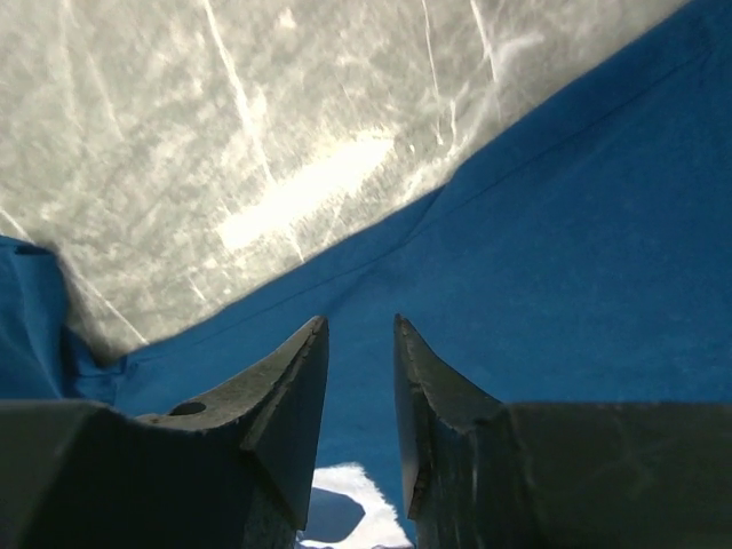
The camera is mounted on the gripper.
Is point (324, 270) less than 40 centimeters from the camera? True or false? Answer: True.
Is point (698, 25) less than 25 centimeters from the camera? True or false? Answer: True.
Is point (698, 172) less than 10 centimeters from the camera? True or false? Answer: False.
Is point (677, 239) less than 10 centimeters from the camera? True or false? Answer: False.
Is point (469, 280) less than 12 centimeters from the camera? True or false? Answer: False.
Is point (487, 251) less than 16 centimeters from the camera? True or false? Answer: False.
